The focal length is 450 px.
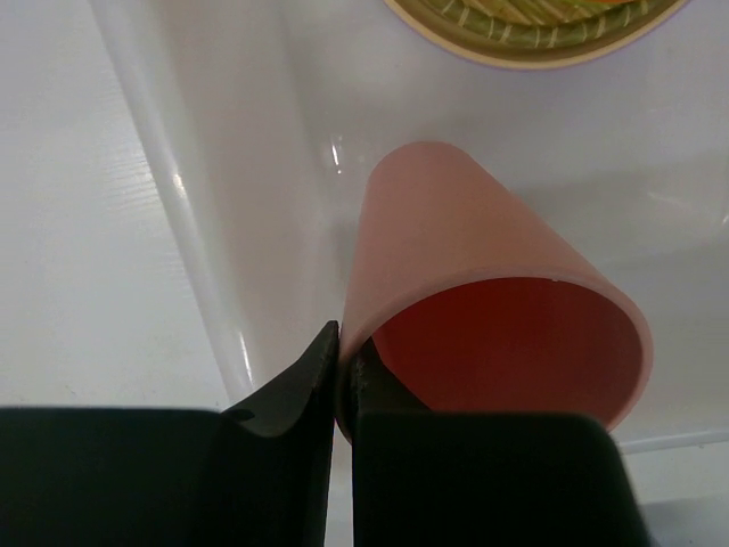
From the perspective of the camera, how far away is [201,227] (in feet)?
0.53

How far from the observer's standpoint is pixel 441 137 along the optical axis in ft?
0.83

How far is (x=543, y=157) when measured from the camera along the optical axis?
0.26m

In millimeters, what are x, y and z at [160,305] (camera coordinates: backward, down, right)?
(-300, 19, -138)

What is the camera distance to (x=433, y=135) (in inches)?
9.93

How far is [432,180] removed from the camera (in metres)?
0.18

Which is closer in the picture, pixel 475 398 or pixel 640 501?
pixel 475 398

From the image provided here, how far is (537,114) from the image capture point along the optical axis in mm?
247

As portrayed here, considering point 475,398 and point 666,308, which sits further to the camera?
point 666,308

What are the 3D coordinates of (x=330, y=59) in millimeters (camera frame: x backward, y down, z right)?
(-237, -116, -18)

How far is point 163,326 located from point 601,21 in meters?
0.31

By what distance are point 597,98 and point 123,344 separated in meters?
0.34

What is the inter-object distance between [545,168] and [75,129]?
0.27 m

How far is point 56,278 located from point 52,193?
5.8cm

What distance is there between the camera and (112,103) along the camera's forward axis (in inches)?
9.81

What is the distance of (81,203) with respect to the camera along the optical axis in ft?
0.89

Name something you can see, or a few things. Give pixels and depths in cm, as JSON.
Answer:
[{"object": "yellow lattice plate", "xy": [535, 24], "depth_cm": 20.0}]

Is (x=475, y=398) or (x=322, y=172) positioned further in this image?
(x=322, y=172)
